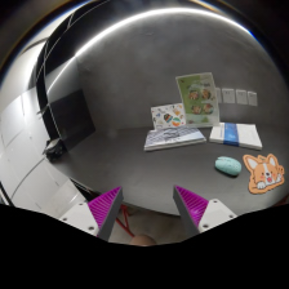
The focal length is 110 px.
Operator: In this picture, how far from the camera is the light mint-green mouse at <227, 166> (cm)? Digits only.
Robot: 28.1
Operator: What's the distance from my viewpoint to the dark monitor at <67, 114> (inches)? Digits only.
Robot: 32.3
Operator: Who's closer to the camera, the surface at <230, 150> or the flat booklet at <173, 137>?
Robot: surface at <230, 150>
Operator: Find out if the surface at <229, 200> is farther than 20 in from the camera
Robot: no
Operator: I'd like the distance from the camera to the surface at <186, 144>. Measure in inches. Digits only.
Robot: 19.8
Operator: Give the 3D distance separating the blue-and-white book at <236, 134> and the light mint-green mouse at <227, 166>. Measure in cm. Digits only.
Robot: 26.4
